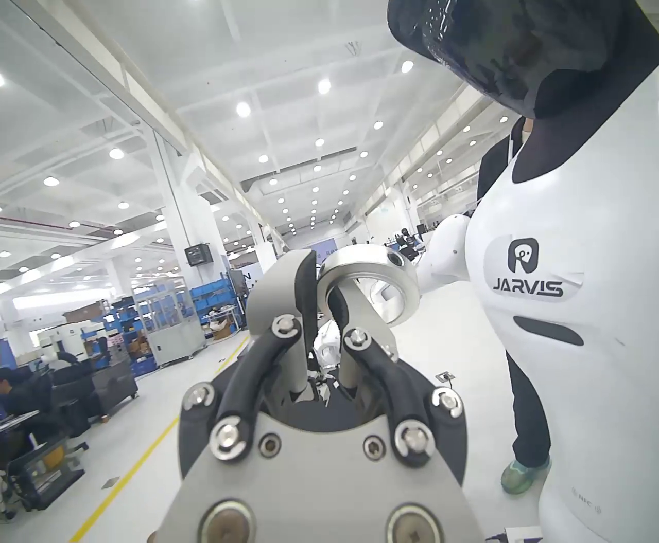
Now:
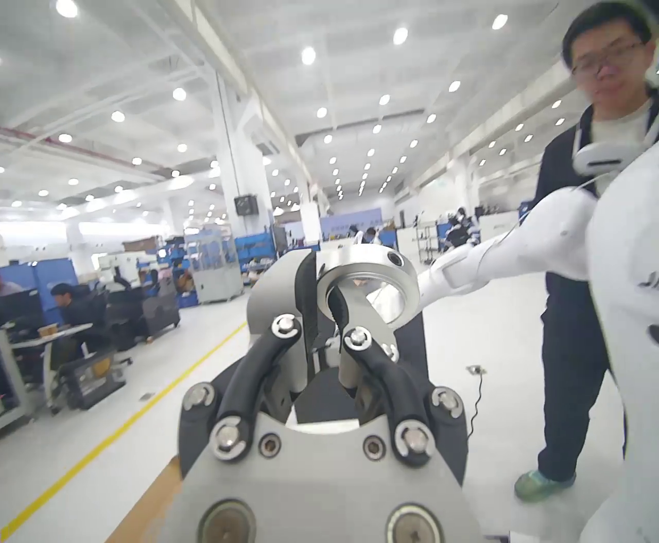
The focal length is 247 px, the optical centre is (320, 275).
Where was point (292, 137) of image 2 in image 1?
[238, 184]
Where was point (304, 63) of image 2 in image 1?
[239, 116]
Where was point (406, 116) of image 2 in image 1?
[342, 154]
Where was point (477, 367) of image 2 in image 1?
[445, 374]
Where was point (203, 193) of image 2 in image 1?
[150, 248]
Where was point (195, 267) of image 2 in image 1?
[149, 327]
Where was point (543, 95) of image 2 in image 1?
[453, 123]
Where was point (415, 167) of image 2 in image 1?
[358, 198]
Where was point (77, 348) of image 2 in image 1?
[25, 440]
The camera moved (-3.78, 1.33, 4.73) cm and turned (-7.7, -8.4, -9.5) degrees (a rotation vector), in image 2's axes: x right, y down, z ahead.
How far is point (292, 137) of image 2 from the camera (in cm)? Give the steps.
In image 1: (238, 184)
Lens distortion: small
With the camera's turn undone = (238, 184) rotated by (7.7, 8.4, 9.5) degrees = (292, 138)
Parallax in y = 138 − 137 = 1 px, too small to triangulate
Estimated depth ≈ 714.9 cm
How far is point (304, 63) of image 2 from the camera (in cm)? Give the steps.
In image 1: (239, 116)
Lens distortion: too large to triangulate
Estimated depth ≈ 467.0 cm
